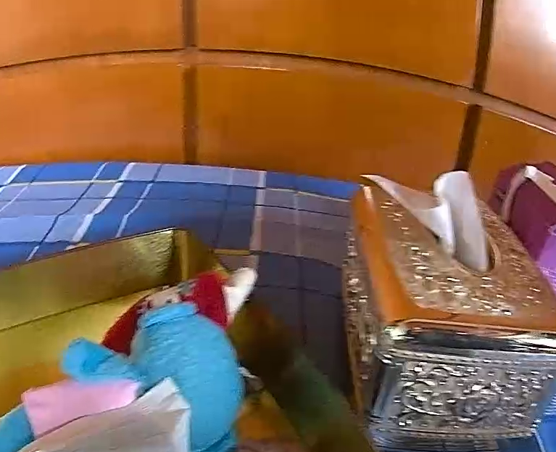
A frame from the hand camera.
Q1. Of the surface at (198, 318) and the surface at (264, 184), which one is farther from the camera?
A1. The surface at (264, 184).

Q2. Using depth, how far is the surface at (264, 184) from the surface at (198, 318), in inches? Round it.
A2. 13 in.

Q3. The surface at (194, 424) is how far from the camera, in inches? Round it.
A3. 8 in.

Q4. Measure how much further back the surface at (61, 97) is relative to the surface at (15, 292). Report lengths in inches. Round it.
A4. 11 in.

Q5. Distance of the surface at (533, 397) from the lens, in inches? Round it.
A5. 8 in.

